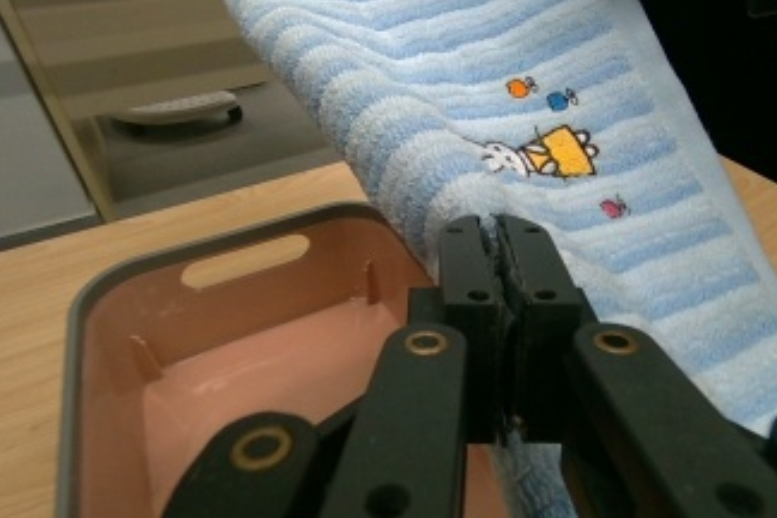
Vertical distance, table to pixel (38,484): 0 mm
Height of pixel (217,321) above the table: 25 mm
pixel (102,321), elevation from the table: 68 mm
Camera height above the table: 296 mm
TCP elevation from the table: 221 mm
